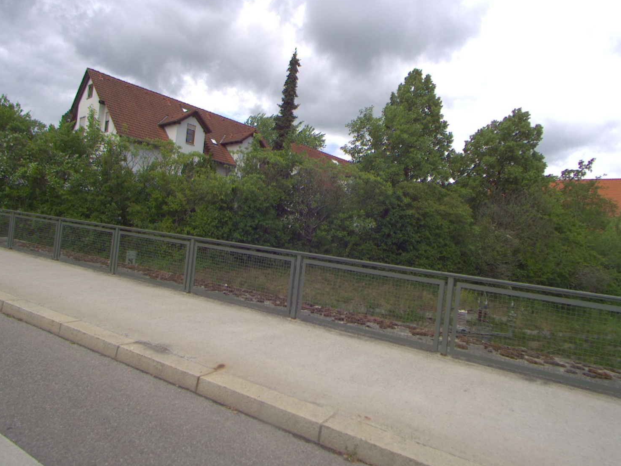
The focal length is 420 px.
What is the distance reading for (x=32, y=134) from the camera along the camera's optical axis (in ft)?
68.5

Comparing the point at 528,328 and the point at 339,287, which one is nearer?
the point at 339,287

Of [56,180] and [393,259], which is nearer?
[56,180]

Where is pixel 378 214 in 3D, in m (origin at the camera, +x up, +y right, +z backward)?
(1.00, 3.74, -23.32)

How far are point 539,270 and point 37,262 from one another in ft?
85.7

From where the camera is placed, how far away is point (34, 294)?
6.81 meters

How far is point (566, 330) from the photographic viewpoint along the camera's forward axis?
83.2ft

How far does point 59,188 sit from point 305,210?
39.6 ft

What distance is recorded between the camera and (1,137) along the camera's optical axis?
18.9 metres

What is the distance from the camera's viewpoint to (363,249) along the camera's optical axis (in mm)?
23929

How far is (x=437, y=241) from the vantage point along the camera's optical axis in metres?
24.8

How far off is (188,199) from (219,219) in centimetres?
178

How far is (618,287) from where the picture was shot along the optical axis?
28181 mm

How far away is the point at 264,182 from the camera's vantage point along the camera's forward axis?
2376cm

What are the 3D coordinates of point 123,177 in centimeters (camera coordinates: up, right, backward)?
(253, -892, -1997)

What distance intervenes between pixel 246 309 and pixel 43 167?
642 inches

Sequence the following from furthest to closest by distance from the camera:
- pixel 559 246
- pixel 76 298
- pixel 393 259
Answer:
pixel 559 246 → pixel 393 259 → pixel 76 298

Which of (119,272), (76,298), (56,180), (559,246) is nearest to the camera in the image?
(76,298)

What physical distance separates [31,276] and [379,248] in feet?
58.5

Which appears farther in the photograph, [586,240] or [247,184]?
[586,240]

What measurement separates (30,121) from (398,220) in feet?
66.4

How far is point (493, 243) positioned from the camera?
2501 centimetres

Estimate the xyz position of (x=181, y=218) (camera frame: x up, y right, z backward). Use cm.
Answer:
(69, -649, -2096)
